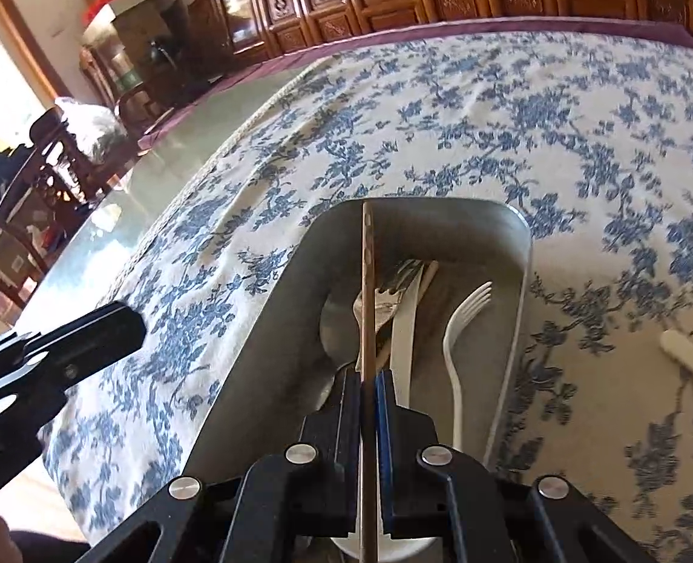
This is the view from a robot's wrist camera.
closer one? point column 380, row 452 / point column 488, row 263
Return JSON.
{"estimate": "point column 380, row 452"}

closer one? point column 359, row 282 / point column 498, row 330
Return JSON.
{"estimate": "point column 498, row 330"}

closer one? point column 673, row 362 / point column 442, row 5
Return JSON.
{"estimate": "point column 673, row 362"}

Work out how far point column 462, row 41 is from the camera's viewpoint. (in cm) No need to be exact. Return JSON.
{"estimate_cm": 49}

